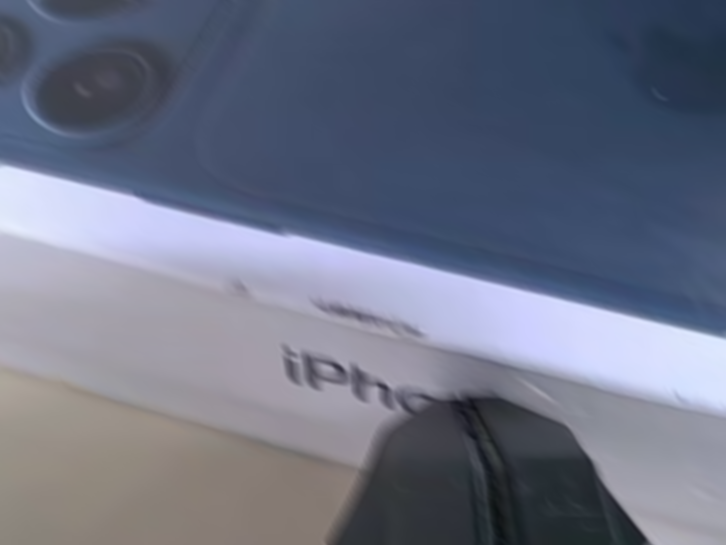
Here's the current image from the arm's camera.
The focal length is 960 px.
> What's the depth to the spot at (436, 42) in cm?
11.2
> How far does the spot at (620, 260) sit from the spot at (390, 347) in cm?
2.4
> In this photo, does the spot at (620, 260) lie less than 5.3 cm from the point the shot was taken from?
no
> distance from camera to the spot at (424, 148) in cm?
10.2
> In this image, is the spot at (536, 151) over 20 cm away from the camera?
no
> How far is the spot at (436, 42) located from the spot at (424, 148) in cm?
1.7
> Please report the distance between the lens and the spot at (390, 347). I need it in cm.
9.3
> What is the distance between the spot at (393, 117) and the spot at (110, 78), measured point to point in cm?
3.3
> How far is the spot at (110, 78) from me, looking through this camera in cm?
11.0
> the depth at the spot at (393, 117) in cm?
10.5
